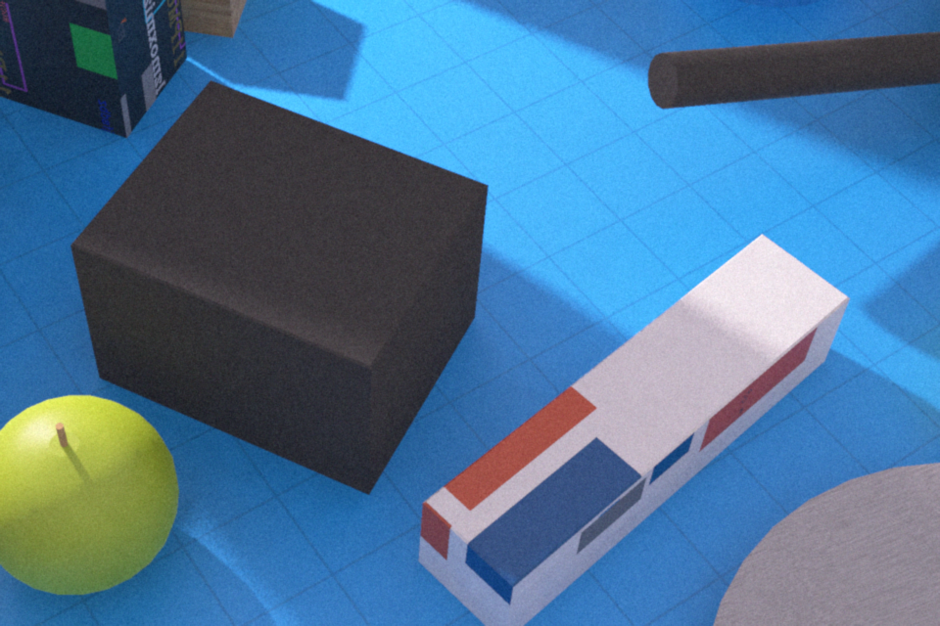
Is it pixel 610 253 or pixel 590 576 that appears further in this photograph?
pixel 610 253

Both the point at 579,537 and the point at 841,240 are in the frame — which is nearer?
the point at 579,537

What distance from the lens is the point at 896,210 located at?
2.140ft

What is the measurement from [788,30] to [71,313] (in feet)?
1.163

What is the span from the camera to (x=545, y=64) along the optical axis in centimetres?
69.6

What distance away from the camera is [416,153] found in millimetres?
656

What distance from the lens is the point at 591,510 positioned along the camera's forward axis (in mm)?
504

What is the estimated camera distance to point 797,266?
0.575 meters

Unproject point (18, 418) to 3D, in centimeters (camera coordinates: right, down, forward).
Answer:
(-14.7, 3.4, 49.8)

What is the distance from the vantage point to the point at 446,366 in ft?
1.926

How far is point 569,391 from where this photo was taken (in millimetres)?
533

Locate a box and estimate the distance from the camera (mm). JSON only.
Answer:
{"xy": [283, 282], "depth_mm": 508}

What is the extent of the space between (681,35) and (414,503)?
0.927 ft

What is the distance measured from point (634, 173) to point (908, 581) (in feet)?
0.698

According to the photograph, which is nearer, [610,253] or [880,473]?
[880,473]

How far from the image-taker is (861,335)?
0.609 m

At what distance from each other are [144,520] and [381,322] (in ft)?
0.323

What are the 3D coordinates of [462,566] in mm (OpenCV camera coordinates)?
(-2, 84, 507)
